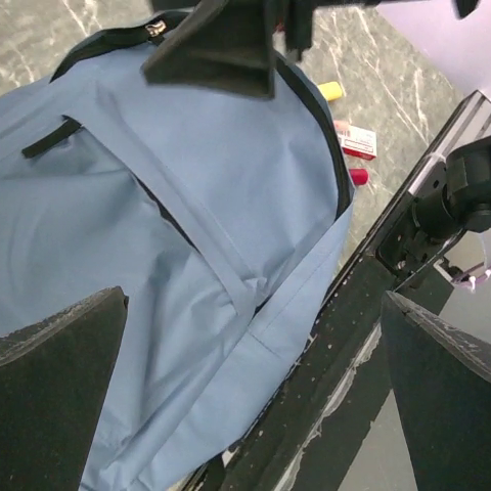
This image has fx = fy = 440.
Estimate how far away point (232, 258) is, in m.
0.384
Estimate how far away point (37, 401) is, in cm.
9.3
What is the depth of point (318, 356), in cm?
47.8
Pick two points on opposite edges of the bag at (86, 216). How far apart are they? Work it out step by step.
Actual size ≈ 35.7 cm
Opposite edges: (8, 94), (230, 443)
Size in the image = √((230 - 8)² + (443 - 94)²) = 414 px
